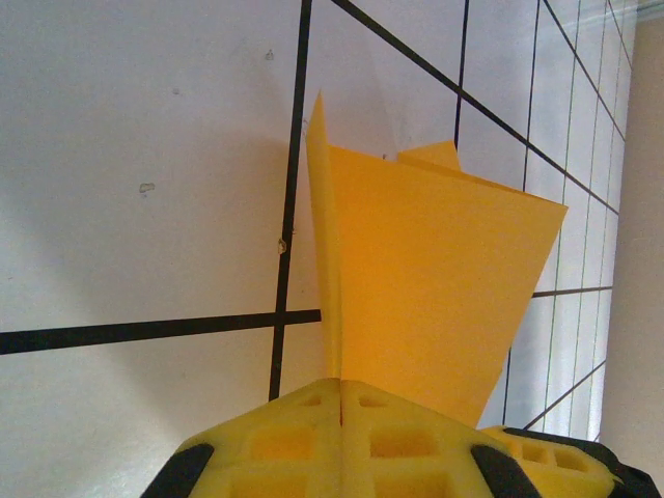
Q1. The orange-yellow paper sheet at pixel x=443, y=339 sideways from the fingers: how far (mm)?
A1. Right: 44 mm.

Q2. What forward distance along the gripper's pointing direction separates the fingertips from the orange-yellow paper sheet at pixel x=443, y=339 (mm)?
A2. 63 mm.

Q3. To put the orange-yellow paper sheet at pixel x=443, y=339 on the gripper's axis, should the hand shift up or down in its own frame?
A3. Down.

